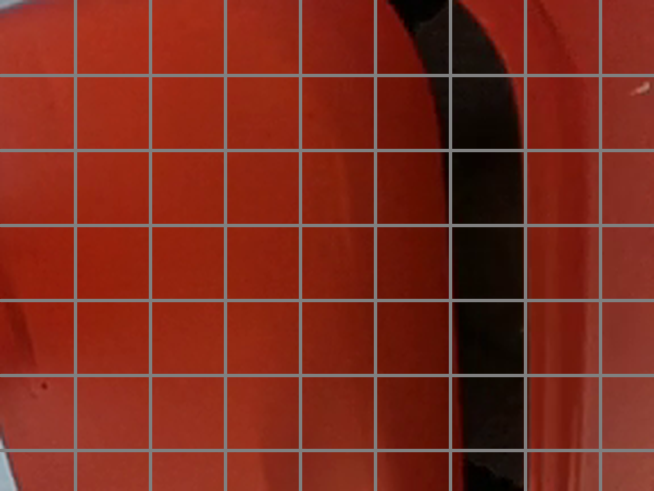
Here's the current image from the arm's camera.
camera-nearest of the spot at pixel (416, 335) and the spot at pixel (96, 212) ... The spot at pixel (416, 335).
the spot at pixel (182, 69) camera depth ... 4.0 inches.
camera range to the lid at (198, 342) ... 4.6 inches.
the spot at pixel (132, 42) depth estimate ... 4.3 inches.
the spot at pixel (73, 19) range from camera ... 4.8 inches.
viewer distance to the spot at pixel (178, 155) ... 4.2 inches.
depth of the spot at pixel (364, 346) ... 3.5 inches.
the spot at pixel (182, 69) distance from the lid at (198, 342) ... 1.6 inches.
